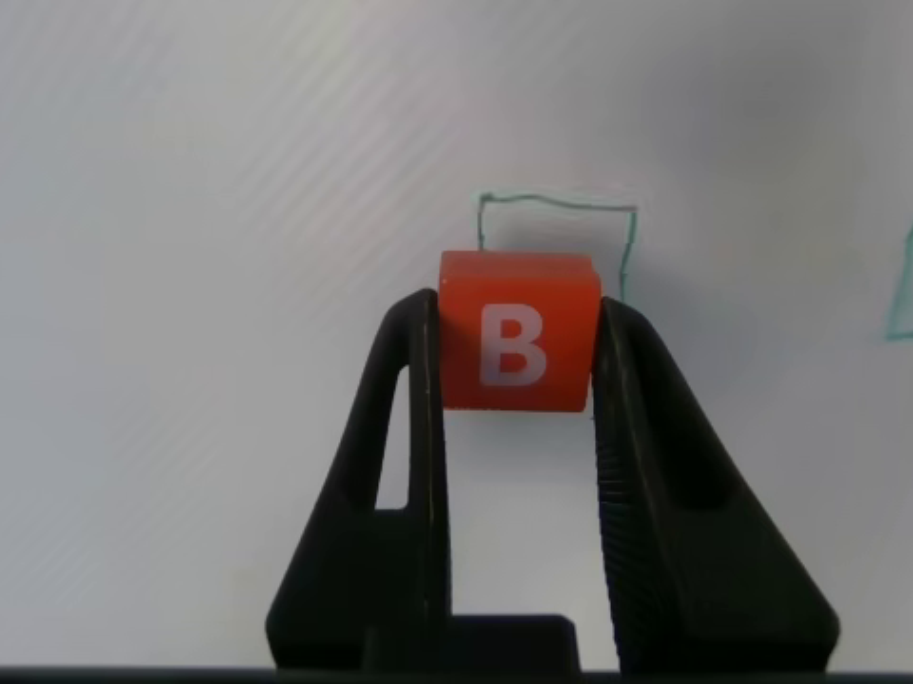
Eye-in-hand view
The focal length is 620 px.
What's the actual width across the block at x=518, y=295 (cm)? Digits only.
Answer:
3
Tell me the distance between the camera and the block at x=518, y=295. Measure in cm. Digits only.
Answer:
11
